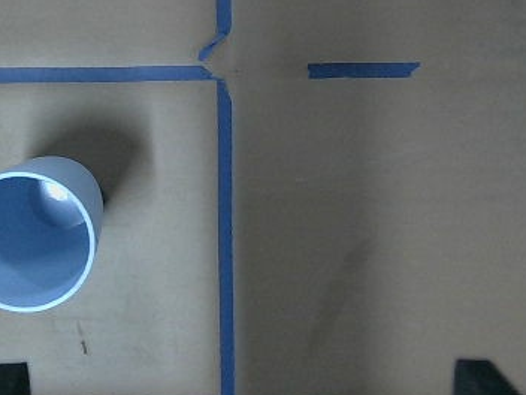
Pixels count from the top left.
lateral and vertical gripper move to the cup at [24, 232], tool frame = left 12.5cm, then down 5.0cm
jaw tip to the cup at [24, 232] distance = 32.8cm
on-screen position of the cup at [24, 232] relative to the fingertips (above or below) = above
